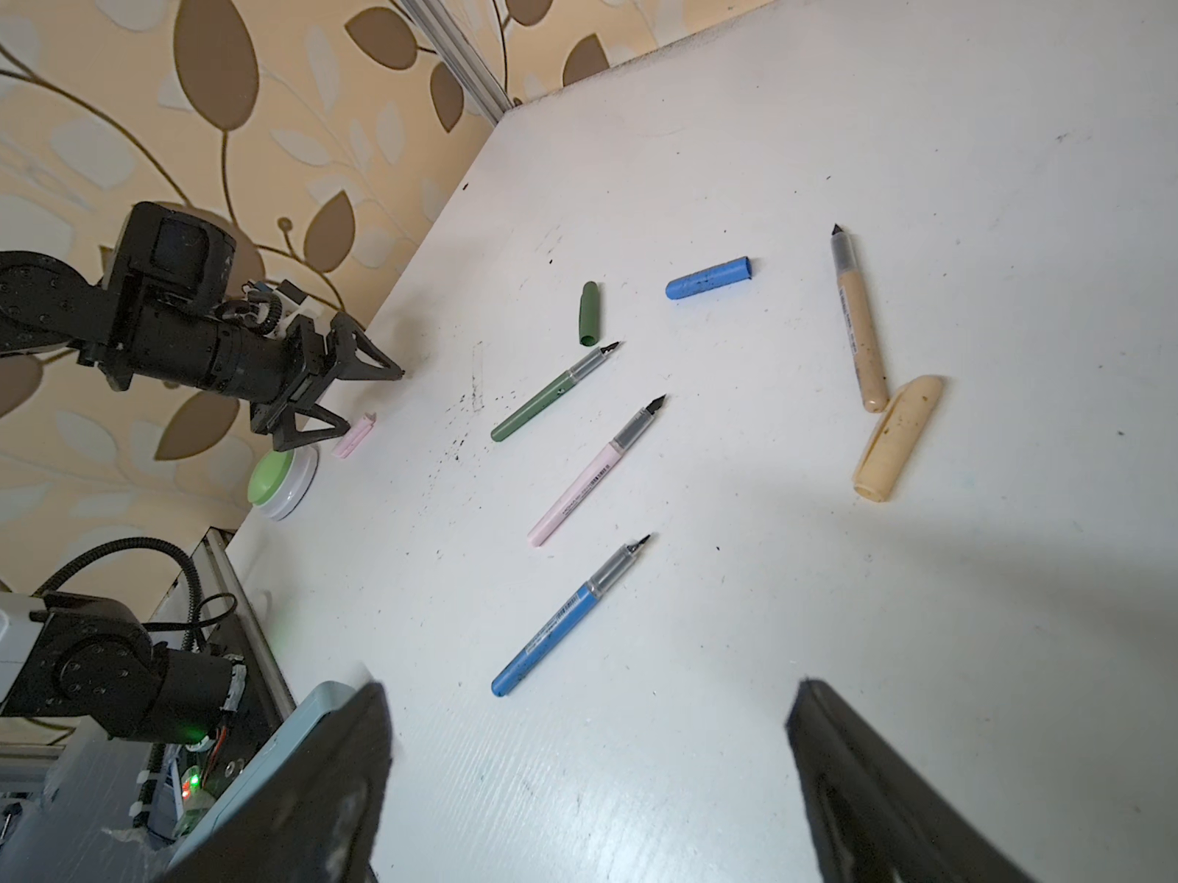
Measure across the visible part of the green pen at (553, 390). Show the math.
True span: about 11.9 cm
Edges: (493, 439), (616, 341)
Span in pixels = sqrt((616 - 493)^2 + (439 - 341)^2) = 157 px
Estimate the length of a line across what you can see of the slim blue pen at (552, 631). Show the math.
True span: about 11.7 cm
Edges: (494, 694), (641, 539)
Span in pixels = sqrt((641 - 494)^2 + (694 - 539)^2) = 214 px
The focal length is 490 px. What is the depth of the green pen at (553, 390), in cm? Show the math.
Distance = focal length * true span / span in pixels = 490 * 11.9 / 157 = 37.1 cm
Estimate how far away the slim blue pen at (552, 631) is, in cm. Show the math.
Distance = focal length * true span / span in pixels = 490 * 11.7 / 214 = 26.8 cm
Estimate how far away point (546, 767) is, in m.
0.25
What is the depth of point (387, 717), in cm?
9.4
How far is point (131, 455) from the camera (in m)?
0.60
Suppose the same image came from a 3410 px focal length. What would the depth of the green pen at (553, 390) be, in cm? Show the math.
Distance = focal length * true span / span in pixels = 3410 * 11.9 / 157 = 258.5 cm
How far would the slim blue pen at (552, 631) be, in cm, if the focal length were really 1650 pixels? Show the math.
Distance = focal length * true span / span in pixels = 1650 * 11.7 / 214 = 90.2 cm
